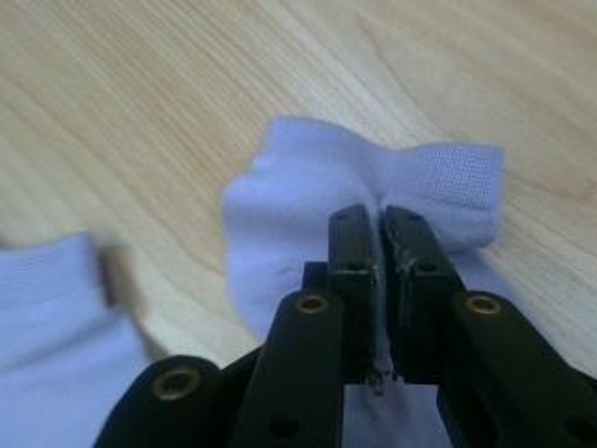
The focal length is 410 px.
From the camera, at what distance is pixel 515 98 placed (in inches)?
4.96

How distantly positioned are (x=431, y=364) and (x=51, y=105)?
6.20 inches

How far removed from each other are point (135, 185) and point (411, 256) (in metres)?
0.10

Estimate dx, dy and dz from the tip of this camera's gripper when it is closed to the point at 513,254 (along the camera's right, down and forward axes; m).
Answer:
(0.044, 0.000, 0.002)

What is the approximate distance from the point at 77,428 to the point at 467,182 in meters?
0.12

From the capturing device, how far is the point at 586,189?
115mm

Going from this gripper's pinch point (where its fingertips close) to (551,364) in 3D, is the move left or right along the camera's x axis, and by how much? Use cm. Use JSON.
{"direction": "right", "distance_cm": 1.7}

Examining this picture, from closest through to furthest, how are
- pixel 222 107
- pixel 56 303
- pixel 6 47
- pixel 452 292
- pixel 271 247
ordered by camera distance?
1. pixel 452 292
2. pixel 271 247
3. pixel 56 303
4. pixel 222 107
5. pixel 6 47

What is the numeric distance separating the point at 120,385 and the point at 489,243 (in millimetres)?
109

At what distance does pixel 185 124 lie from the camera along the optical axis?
0.14 m

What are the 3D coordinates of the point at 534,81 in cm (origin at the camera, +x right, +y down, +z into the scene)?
(7.8, -4.7, 12.6)

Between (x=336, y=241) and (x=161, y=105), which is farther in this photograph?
(x=161, y=105)

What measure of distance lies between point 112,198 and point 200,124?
0.126ft

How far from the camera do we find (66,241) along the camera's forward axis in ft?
0.41

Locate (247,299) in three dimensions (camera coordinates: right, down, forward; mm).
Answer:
(-13, 20, 108)

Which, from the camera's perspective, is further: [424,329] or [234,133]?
[234,133]

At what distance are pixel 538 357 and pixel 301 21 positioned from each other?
13.5 cm

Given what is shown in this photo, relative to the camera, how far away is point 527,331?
6.1 centimetres

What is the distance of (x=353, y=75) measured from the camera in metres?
0.14

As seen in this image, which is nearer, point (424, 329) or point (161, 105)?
point (424, 329)

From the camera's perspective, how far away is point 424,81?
133 mm

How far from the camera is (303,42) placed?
5.70 inches

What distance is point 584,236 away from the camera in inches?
4.37

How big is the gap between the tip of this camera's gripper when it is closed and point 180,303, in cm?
5.9

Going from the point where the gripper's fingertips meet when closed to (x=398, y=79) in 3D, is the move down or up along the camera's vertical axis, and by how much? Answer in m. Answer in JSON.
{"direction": "up", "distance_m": 0.057}

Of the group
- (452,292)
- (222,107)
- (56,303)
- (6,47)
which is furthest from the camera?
(6,47)

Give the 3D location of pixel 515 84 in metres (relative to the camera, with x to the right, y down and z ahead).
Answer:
(0.072, -0.046, 0.127)
